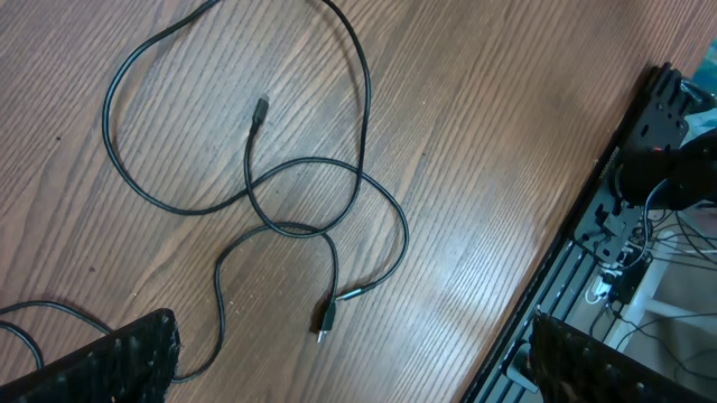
Operator: hmm, the connector at pixel 329,312... left of my hand or right?
Robot: Left.
